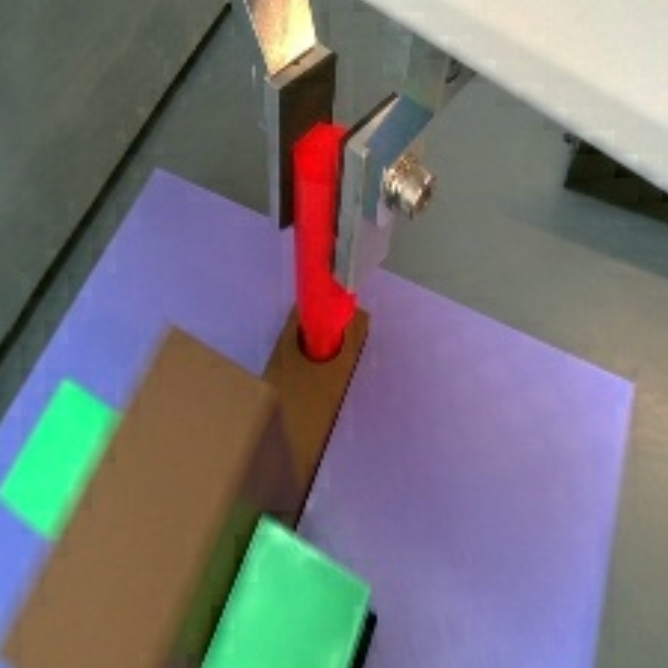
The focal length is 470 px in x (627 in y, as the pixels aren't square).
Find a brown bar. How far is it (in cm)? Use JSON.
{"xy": [141, 577], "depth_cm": 9.3}
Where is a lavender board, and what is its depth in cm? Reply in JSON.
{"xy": [470, 473], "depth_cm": 16.8}
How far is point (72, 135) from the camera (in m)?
0.31
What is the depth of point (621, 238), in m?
0.26
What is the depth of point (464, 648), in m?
0.15
